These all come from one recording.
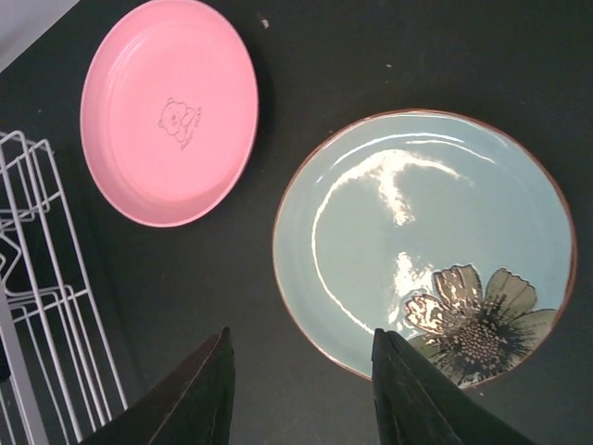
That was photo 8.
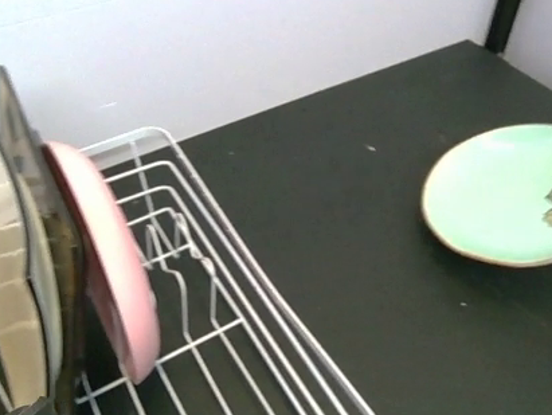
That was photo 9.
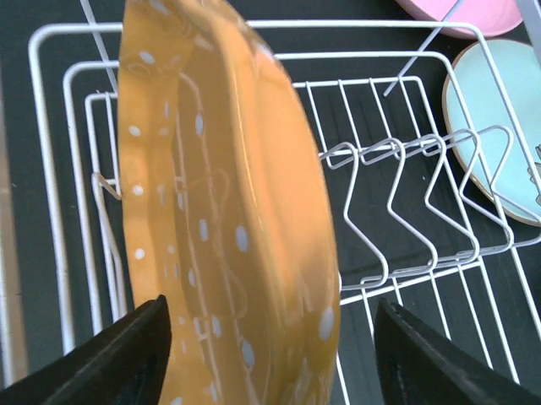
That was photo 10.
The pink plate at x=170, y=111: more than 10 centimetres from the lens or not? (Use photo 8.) Yes.
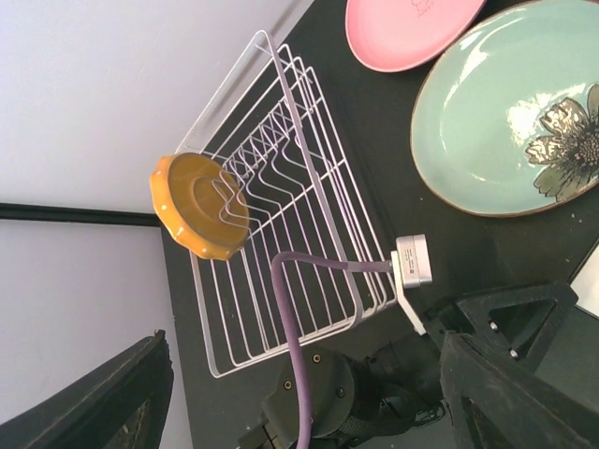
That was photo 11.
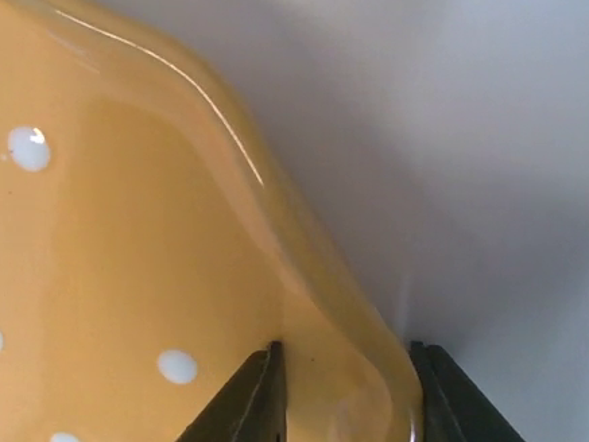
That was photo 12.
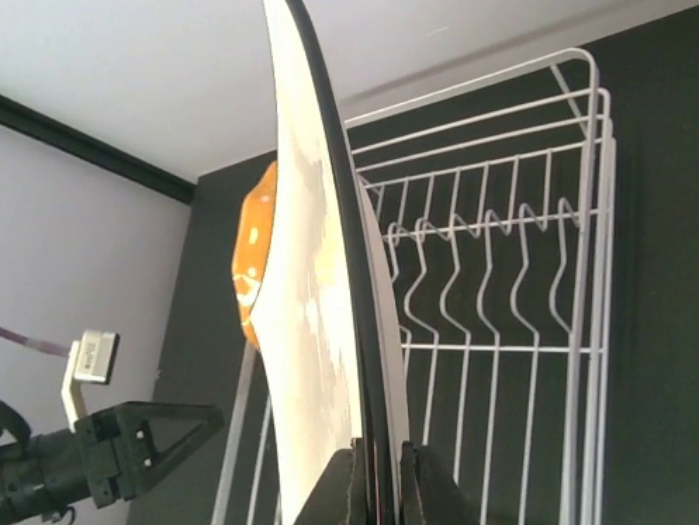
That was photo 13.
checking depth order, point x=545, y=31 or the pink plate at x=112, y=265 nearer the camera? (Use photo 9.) The pink plate at x=112, y=265.
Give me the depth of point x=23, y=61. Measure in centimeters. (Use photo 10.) 23.4 centimetres.
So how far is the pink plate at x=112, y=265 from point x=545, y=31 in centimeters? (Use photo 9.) 77.3 centimetres.
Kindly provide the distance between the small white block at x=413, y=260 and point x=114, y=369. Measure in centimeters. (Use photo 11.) 25.8 centimetres.
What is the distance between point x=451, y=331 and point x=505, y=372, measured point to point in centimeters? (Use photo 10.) 6.1 centimetres.
